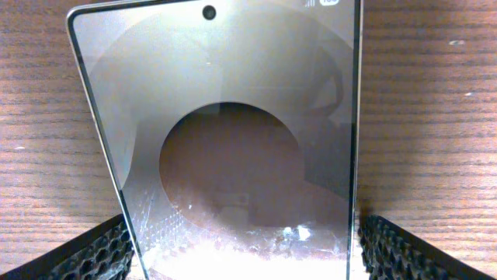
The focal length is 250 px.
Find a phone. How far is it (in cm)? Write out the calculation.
Pixel: (220, 78)
Edge pixels: (100, 139), (356, 139)
Span in the image = 356 - 100 = 256 px
True span ≈ 8.1 cm
Depth = focal length · true span / span in the image = 250 · 8.1 / 256 = 7.9 cm
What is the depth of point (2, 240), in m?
0.10
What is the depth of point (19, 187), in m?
0.09
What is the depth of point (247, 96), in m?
0.07
